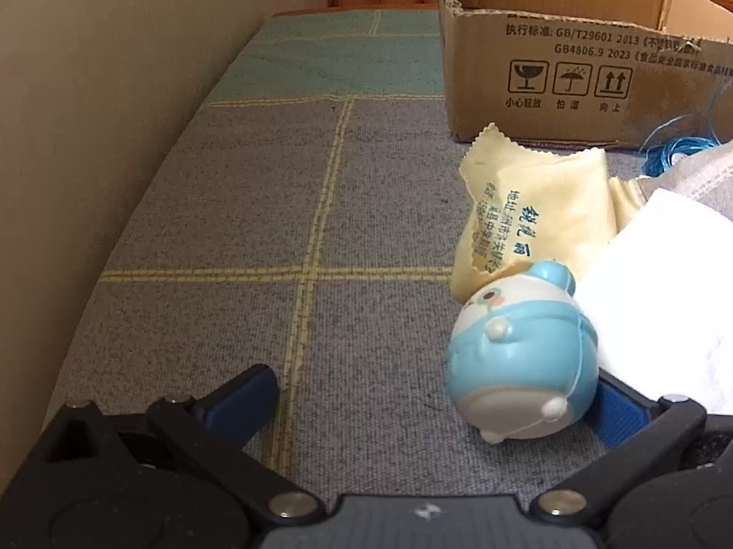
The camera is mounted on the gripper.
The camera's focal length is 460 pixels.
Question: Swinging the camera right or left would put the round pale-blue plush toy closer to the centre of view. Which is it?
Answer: right

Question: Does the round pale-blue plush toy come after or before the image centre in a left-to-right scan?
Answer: after

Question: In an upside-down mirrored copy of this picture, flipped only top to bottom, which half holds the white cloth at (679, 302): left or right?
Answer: right

